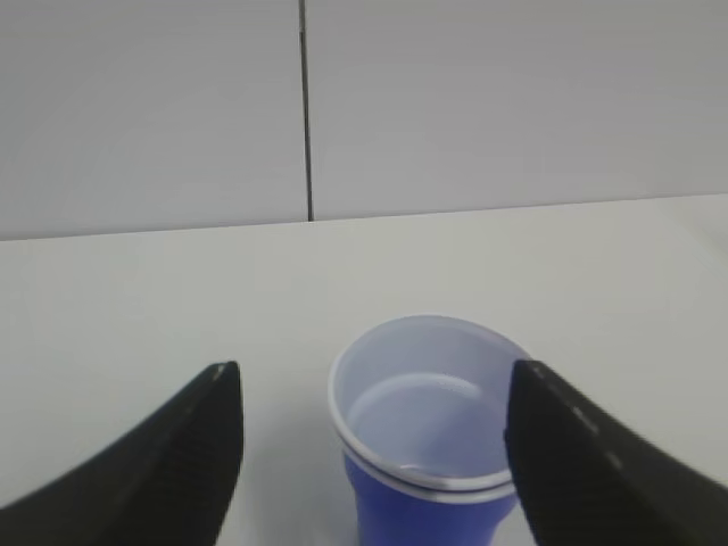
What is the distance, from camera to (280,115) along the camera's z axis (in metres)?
0.386

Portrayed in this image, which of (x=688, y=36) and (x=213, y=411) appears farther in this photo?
(x=688, y=36)

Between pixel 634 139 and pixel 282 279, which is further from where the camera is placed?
pixel 634 139

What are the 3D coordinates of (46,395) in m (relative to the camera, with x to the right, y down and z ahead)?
(-0.157, 0.070, 0.279)

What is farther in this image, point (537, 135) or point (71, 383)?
point (537, 135)

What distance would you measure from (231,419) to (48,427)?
20.1 centimetres

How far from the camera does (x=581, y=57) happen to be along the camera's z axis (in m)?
0.406

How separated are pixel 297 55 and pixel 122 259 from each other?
0.590 feet

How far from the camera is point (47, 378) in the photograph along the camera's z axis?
0.946 feet

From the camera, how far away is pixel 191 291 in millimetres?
354

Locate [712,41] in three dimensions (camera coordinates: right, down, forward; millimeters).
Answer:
(260, -159, 420)

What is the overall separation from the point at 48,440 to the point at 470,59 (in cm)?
33.7

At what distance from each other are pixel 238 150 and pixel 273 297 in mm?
114

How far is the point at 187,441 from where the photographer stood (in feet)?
0.291

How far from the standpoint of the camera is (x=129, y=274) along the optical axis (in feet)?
1.201

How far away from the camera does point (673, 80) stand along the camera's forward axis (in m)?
0.432

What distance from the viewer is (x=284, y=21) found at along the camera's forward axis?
35.4 centimetres
